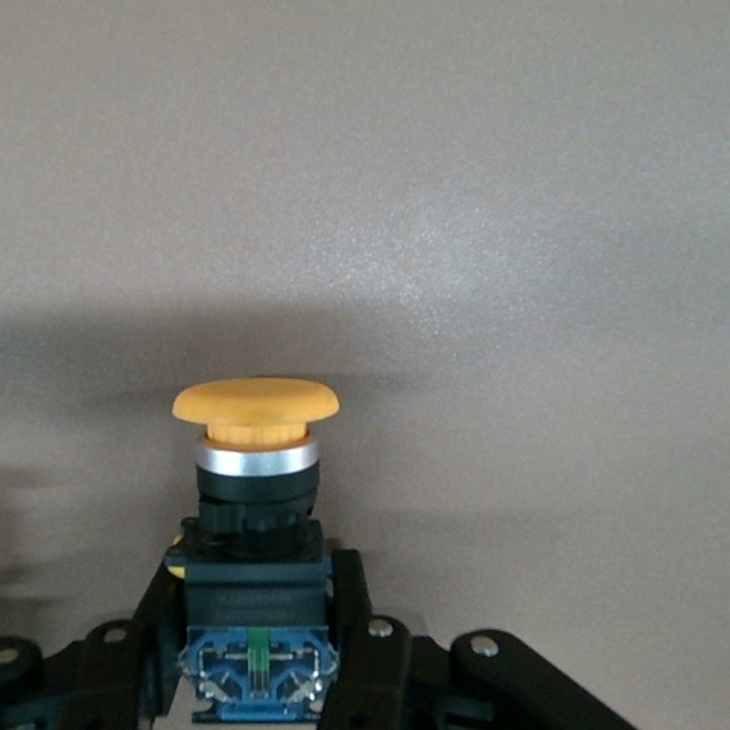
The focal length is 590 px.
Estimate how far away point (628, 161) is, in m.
0.160
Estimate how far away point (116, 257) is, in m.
0.160
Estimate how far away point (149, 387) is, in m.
0.163
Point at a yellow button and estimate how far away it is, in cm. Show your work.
Pixel: (263, 414)
Edge pixels: (174, 413), (332, 413)
Size in pixels = 332 − 174 = 158 px
Physical size ≈ 3.9 cm
Depth = focal length × physical size ÷ size in pixels = 590 × 3.9 ÷ 158 = 14.6 cm
